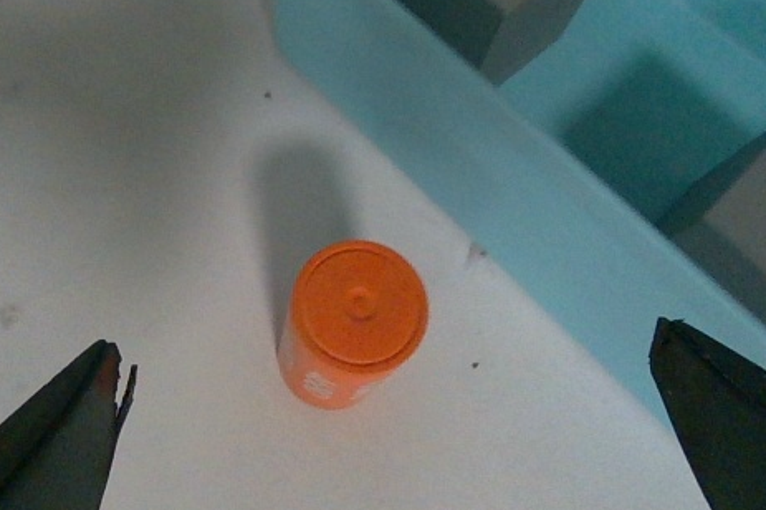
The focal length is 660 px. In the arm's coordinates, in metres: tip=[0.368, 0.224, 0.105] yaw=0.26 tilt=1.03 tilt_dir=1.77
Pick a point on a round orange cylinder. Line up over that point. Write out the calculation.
Round orange cylinder: pixel (356, 323)
Where the gripper would land: (272, 479)
Error right in the image ≈ 0.019 m
Error up in the image ≈ 0.037 m
Image right, in the arm's axes = (cos(yaw), sin(yaw)) = (cos(0.26), sin(0.26)) = (0.966, 0.257)
Image up, in the arm's axes = (-sin(yaw), cos(yaw)) = (-0.257, 0.966)
Move = error right · image right + error up · image up = 0.019 · (0.966, 0.257) + 0.037 · (-0.257, 0.966) = (0.009, 0.041) m
Goal = tip + move = (0.368, 0.224) + (0.009, 0.041) = (0.377, 0.265) m
Distance to move = √(0.009² + 0.041²) = 0.042 m
Lined up before the move (within 0.02 m)? 0.042 ≥ 0.02, so no
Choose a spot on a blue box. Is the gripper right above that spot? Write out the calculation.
Blue box: pixel (700, 37)
Where the gripper would land: (272, 479)
Error right in the image ≈ 0.239 m
Error up in the image ≈ 0.240 m
Image right, in the arm's axes = (cos(yaw), sin(yaw)) = (cos(0.26), sin(0.26)) = (0.966, 0.257)
Image up, in the arm's axes = (-sin(yaw), cos(yaw)) = (-0.257, 0.966)
Move = error right · image right + error up · image up = 0.239 · (0.966, 0.257) + 0.240 · (-0.257, 0.966) = (0.169, 0.293) m
Goal = tip + move = (0.368, 0.224) + (0.169, 0.293) = (0.537, 0.517) m
Distance to move = √(0.169² + 0.293²) = 0.338 m
Lined up (within 0.02 m)? 0.338 ≥ 0.02, so no
